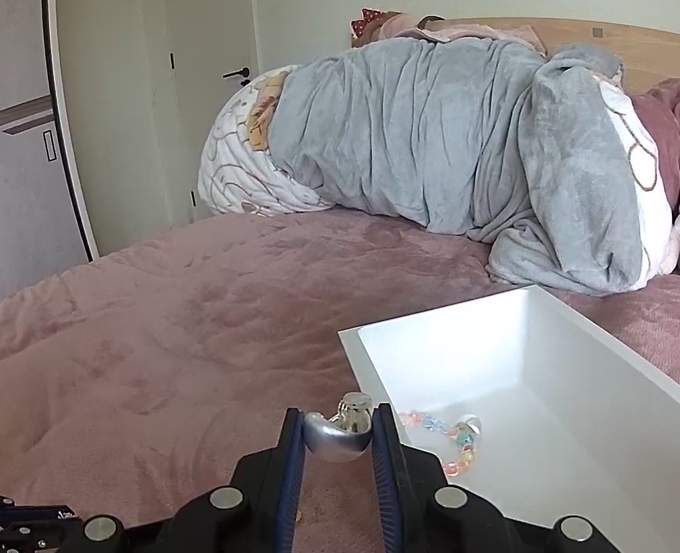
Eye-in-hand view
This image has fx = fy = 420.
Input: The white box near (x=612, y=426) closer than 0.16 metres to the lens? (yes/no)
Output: No
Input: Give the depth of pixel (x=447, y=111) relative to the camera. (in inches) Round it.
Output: ~29 inches
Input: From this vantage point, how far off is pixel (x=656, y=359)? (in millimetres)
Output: ~332 millimetres
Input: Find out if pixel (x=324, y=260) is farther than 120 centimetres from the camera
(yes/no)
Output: No
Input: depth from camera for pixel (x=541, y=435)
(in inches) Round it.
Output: ~12 inches
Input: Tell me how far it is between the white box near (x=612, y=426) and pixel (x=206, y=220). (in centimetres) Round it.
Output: ~90 centimetres
